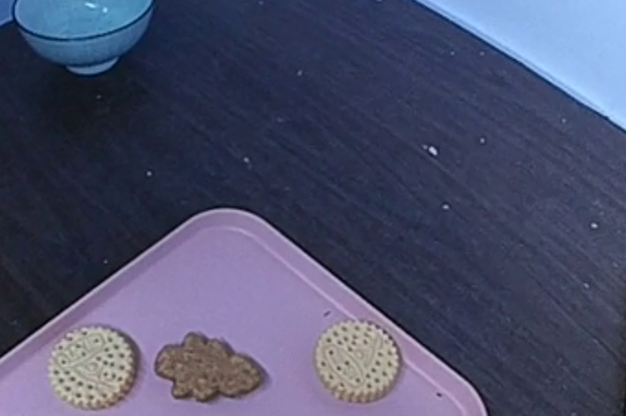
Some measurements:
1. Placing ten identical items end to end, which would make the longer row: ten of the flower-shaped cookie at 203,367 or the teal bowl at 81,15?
the teal bowl
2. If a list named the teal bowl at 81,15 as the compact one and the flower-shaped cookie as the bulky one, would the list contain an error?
yes
